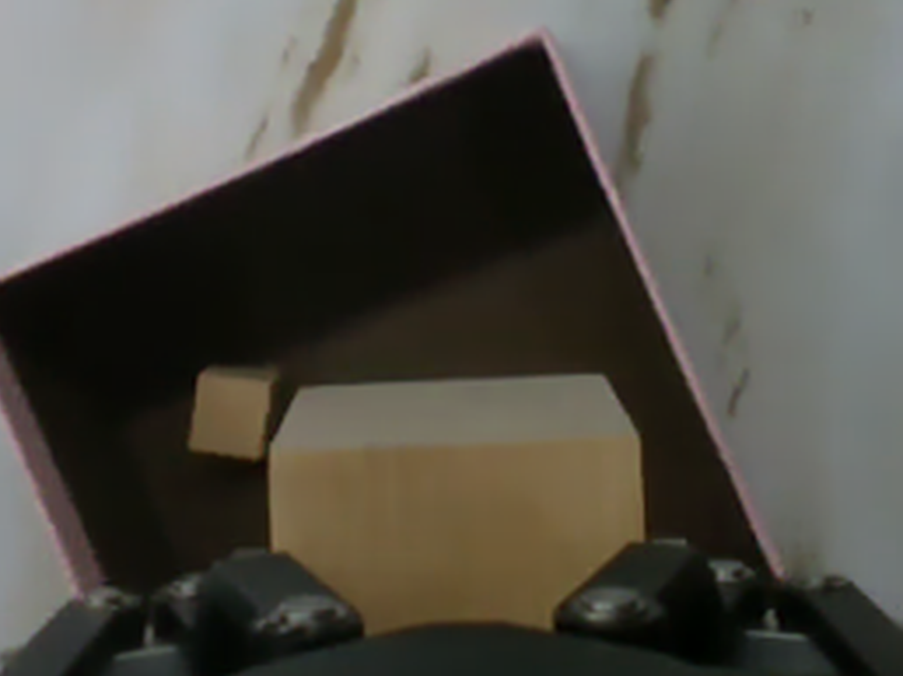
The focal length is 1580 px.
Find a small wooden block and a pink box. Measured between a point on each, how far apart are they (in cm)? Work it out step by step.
Small wooden block: pixel (232, 422), depth ≈ 39.2 cm
Pink box: pixel (411, 253), depth ≈ 41.0 cm
Gap in the image plane ≈ 5.9 cm
Depth gap = 41.0 − 39.2 = 1.8 cm
Straight-line distance = √(gap in the image plane² + depth gap²) = √(5.9² + 1.8²) = 6.2 cm
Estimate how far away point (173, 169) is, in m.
0.415
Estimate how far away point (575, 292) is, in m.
0.409
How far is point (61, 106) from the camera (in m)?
0.416
